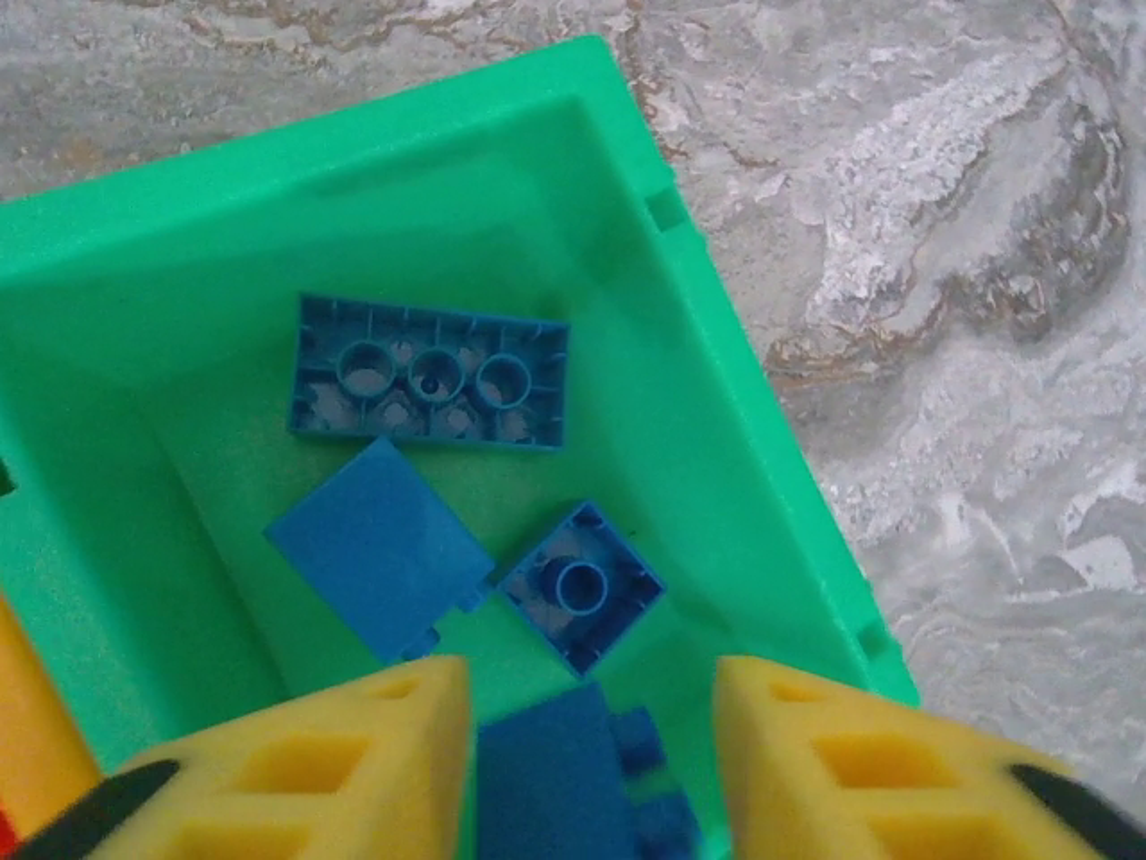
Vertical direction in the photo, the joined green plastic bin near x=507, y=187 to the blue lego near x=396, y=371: down.
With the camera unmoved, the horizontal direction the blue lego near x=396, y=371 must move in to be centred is right.
